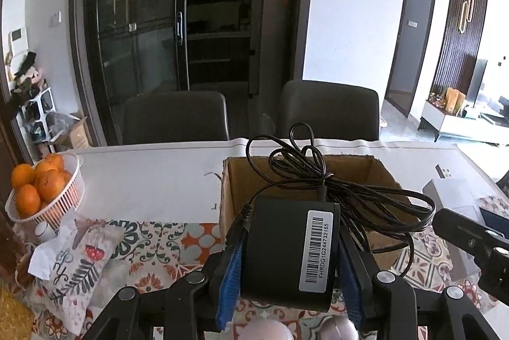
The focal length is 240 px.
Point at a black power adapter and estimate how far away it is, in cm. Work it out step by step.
Position in the image: (291, 247)
Edges: (244, 246), (336, 258)
Apparent size = sqrt((336 - 244)^2 + (258 - 246)^2) = 93 px
True size ≈ 4.1 cm
Distance = focal length * true size / apparent size = 240 * 4.1 / 93 = 10.6 cm
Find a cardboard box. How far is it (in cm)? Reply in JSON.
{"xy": [241, 182], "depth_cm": 34.5}
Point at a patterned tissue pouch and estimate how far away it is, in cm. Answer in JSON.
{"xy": [89, 242], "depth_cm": 28.5}
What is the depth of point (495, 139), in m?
2.451
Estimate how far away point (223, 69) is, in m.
3.050
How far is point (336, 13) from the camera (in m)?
1.161
